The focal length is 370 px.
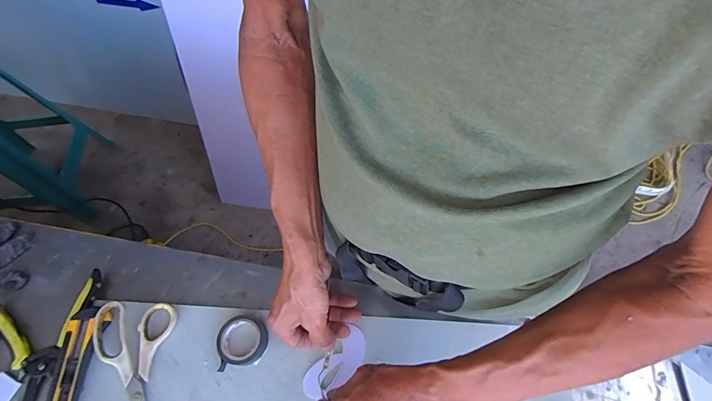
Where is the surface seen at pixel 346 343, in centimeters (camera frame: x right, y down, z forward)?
(-1.2, 17.9, 45.4)

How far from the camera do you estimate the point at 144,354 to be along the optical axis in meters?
0.45

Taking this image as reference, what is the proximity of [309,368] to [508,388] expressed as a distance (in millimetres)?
239

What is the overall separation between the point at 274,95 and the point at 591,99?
28.6 centimetres

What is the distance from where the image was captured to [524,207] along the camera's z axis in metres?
0.25

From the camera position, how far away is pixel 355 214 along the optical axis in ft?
1.03

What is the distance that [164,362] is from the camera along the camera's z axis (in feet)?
1.49

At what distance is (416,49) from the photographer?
0.713 feet

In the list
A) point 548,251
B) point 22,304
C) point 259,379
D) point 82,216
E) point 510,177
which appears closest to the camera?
point 510,177

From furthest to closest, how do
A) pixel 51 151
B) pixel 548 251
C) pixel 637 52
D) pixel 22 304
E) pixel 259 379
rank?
pixel 51 151
pixel 22 304
pixel 259 379
pixel 548 251
pixel 637 52

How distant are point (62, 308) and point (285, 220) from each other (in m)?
0.36

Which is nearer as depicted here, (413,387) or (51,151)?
(413,387)

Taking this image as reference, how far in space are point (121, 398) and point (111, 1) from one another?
1279 millimetres

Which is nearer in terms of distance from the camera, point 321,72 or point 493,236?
point 493,236

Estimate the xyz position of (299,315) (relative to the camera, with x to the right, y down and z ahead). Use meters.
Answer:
(-0.059, 0.121, 0.386)

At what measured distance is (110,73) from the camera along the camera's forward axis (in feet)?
4.93

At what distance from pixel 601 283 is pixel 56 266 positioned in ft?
2.19

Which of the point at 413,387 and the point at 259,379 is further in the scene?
the point at 259,379

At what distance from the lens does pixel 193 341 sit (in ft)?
1.53

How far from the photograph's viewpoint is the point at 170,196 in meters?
1.43

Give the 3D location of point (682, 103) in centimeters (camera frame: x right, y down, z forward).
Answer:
(16.9, -5.0, 18.6)

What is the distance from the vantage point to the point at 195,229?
1373mm

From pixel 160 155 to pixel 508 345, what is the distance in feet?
5.16
